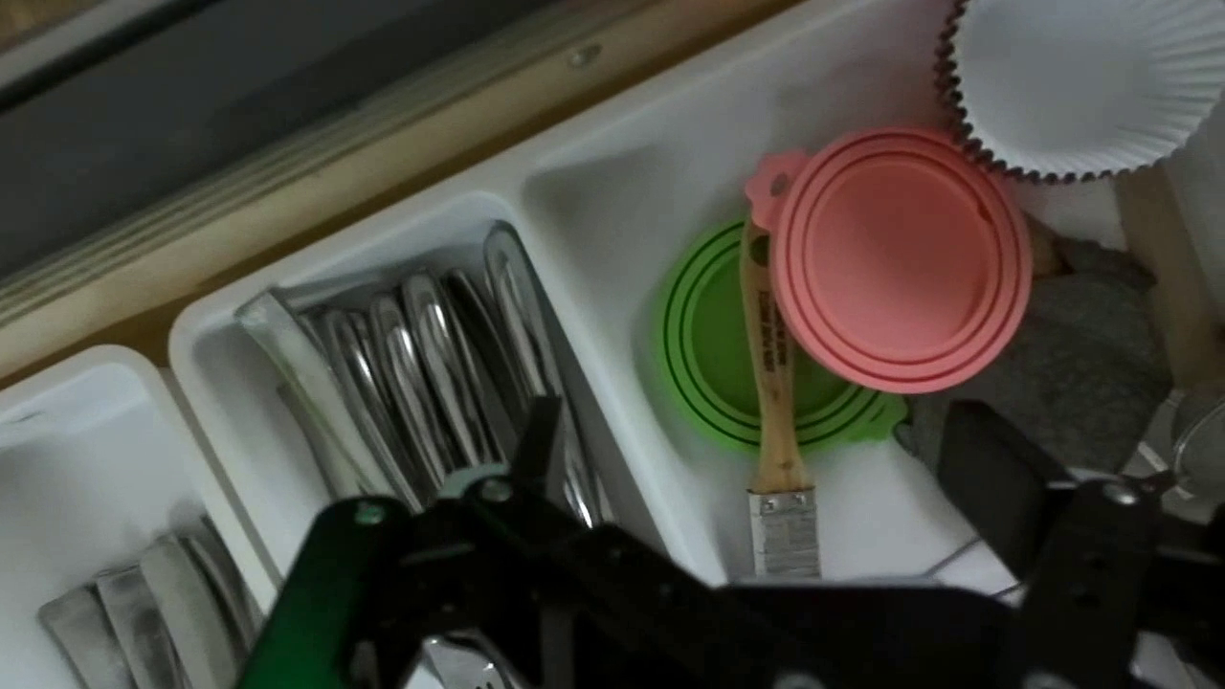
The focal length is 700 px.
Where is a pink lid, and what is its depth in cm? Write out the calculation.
Pixel: (900, 258)
Opposite edges: (893, 128), (909, 393)
Apparent size = √((909 − 893)² + (393 − 128)²) = 265 px
Physical size ≈ 8.9 cm
Distance from the camera = focal length × physical size ÷ apparent size = 700 × 8.9 ÷ 265 = 23.5 cm
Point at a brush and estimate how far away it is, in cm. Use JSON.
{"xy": [775, 402], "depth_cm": 25.0}
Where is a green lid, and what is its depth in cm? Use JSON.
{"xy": [713, 345], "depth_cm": 25.6}
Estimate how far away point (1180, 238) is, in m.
0.243
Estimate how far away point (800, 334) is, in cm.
23.0
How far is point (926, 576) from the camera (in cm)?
27.0
